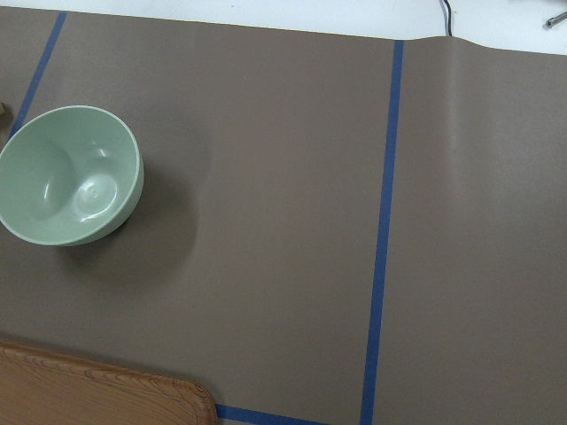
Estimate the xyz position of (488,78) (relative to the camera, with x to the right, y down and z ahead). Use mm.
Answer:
(215, -143, 432)

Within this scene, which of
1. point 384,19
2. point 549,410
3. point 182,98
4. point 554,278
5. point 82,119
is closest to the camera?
point 549,410

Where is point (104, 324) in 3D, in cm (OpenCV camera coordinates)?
(-16.2, 9.9, 37.2)

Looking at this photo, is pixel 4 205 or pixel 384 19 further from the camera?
pixel 384 19

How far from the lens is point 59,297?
38.3 cm

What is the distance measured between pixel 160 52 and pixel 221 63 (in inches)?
2.88

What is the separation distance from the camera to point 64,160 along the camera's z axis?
0.407 metres

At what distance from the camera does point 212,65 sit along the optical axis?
0.458m

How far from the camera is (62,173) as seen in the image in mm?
408

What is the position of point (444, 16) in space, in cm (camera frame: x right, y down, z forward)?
(22.6, -28.0, 57.9)

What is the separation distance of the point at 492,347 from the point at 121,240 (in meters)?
0.347

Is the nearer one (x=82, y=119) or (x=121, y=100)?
(x=82, y=119)

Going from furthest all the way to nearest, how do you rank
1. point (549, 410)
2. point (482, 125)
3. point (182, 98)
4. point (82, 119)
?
1. point (182, 98)
2. point (482, 125)
3. point (82, 119)
4. point (549, 410)

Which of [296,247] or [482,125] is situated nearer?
[296,247]

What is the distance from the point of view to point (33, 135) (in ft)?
1.267

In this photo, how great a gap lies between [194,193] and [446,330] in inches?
10.41

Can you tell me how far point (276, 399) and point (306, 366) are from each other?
0.037 meters

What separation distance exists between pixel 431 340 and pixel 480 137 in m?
0.205

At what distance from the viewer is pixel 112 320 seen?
37.3 centimetres

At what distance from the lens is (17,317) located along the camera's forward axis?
379 millimetres

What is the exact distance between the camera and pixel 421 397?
33.8 centimetres

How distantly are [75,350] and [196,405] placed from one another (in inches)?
4.86

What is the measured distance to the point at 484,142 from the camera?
0.408m
